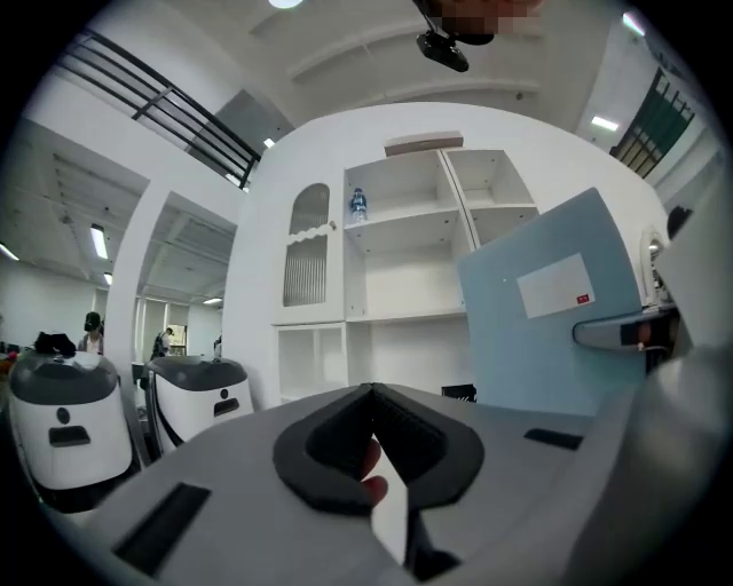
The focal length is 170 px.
camera-nearest of the spot at (x=277, y=177) and the spot at (x=273, y=238) ... The spot at (x=273, y=238).
range the spot at (x=400, y=354) to the spot at (x=490, y=207) ... 63.4 centimetres.
the spot at (x=490, y=207) or the spot at (x=357, y=168) in front ... The spot at (x=490, y=207).
the spot at (x=400, y=354) distance from lens ... 68.7 centimetres.
